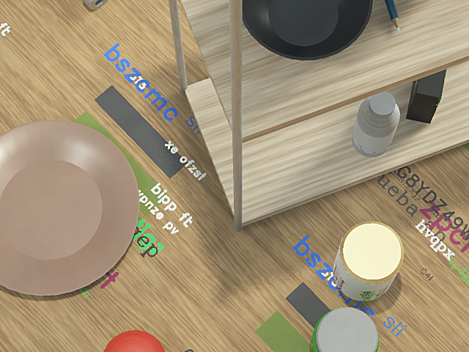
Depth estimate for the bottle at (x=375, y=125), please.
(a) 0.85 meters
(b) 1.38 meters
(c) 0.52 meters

b

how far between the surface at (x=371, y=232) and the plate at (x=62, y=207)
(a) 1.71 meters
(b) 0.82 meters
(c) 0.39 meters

c

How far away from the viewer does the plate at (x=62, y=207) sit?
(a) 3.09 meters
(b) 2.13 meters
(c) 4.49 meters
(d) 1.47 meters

d

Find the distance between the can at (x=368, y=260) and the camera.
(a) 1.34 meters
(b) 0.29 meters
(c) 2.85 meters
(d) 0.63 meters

a

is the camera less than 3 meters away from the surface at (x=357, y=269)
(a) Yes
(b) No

a

